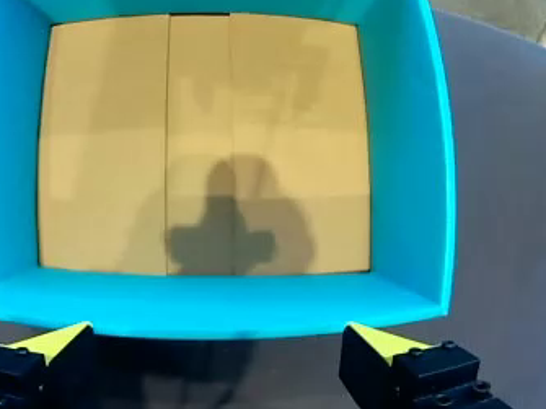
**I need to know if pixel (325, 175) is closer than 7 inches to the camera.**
no

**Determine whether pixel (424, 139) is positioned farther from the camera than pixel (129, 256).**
no

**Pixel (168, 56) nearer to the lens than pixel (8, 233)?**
no

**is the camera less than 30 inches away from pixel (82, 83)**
yes

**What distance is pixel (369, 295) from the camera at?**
roughly 10.7 inches

